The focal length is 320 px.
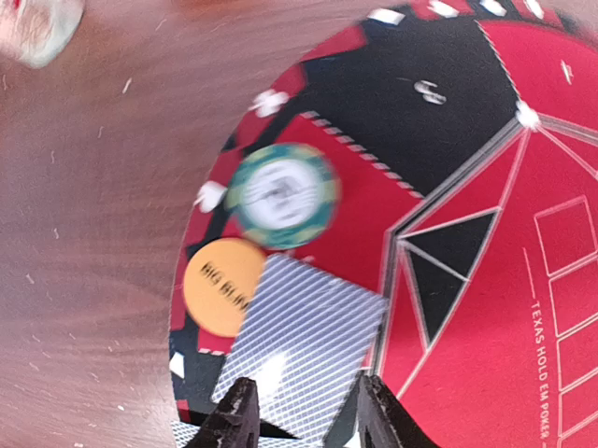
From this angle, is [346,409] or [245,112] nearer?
[346,409]

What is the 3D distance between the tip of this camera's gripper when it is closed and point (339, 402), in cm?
6.3

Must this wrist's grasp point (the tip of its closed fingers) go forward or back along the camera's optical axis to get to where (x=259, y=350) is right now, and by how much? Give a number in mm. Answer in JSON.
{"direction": "forward", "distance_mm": 55}

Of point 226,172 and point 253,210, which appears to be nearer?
point 253,210

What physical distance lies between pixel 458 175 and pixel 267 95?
110mm

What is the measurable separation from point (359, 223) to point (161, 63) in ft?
0.539

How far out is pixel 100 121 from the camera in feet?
0.589

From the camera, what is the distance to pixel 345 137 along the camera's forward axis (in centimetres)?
15.8

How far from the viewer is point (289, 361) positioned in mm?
145

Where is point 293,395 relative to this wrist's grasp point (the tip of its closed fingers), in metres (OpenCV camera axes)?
(-0.006, 0.032, 0.050)

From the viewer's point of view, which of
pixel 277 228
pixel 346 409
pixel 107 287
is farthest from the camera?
pixel 107 287

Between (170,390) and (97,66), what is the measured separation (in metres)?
0.233

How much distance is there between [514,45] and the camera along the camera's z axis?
154mm

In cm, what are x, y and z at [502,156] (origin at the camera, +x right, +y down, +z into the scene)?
(10.9, -3.6, 14.8)

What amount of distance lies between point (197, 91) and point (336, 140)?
0.090 meters

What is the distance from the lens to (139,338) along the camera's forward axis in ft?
0.524

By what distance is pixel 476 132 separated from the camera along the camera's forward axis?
151mm

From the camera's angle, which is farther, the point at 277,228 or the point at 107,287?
the point at 107,287

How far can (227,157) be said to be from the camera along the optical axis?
16.3 cm

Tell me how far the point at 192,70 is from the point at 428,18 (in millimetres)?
153

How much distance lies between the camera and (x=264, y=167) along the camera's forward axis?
0.121 m

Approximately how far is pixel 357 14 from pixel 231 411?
21.1 cm

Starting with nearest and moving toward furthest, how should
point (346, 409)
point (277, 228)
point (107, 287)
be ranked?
point (277, 228)
point (346, 409)
point (107, 287)

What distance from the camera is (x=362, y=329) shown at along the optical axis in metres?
0.144

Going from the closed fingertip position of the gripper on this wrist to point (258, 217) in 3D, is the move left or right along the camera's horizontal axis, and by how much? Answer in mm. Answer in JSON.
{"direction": "left", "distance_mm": 19}

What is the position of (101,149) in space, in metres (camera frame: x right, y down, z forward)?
(-0.133, -0.047, 0.177)

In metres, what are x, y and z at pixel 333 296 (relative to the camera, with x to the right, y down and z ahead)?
(0.014, 0.036, 0.147)
